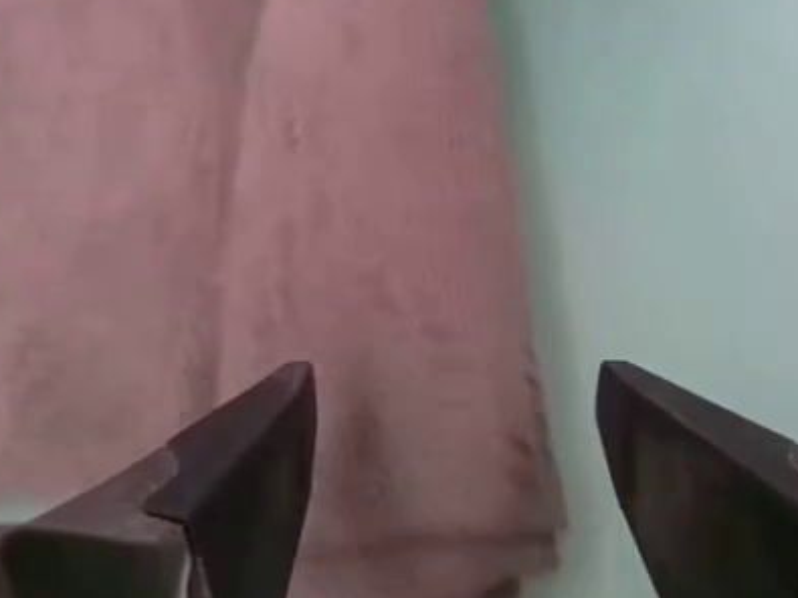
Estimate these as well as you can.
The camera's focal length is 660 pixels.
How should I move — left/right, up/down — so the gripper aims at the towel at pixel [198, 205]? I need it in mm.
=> Adjust 70 mm to the left and 10 mm up.
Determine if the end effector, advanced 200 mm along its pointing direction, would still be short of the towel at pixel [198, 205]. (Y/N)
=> N
